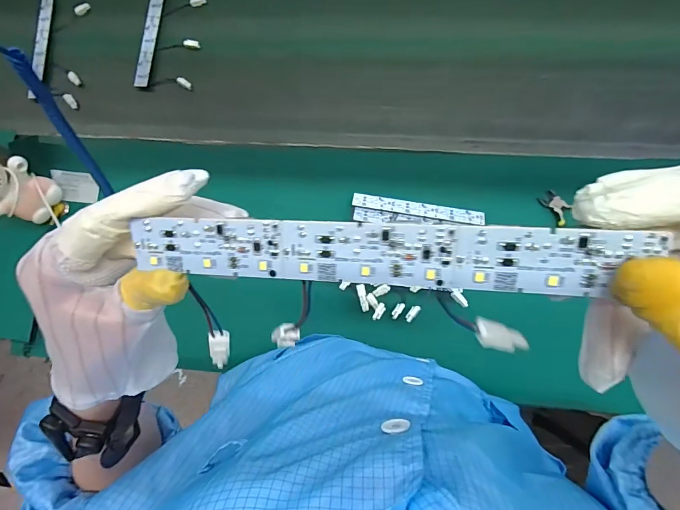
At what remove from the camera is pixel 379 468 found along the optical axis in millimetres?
206

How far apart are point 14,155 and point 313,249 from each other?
635 millimetres

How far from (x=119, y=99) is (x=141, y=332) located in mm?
624

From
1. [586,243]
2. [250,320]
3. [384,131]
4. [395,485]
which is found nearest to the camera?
[586,243]

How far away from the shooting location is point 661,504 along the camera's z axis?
0.867 ft

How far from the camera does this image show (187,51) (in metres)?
0.637

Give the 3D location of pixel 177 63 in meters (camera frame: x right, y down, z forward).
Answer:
(-0.278, -0.327, 0.636)

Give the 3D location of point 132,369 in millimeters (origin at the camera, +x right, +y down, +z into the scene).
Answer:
(-109, 60, 193)

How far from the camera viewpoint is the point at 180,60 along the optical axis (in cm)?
63.7

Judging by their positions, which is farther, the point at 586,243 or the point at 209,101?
the point at 209,101

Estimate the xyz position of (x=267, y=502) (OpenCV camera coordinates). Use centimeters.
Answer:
(-3.7, 12.4, 19.0)

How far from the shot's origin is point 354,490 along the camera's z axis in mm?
197

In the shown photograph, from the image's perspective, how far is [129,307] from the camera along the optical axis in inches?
6.51

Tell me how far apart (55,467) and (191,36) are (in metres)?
0.650

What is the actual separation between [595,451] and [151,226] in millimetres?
358

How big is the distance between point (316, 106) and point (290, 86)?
2.20 inches

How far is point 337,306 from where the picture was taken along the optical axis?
562 mm

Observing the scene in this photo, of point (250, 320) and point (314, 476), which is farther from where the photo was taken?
point (250, 320)

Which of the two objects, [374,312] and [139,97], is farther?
[139,97]

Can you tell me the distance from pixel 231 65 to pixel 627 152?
0.616 metres

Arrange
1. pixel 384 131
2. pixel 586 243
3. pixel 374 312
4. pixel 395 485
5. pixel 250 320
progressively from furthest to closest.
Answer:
1. pixel 384 131
2. pixel 374 312
3. pixel 250 320
4. pixel 395 485
5. pixel 586 243

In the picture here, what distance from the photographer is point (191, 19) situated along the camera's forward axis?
644 mm

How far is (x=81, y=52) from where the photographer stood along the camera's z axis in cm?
64.5
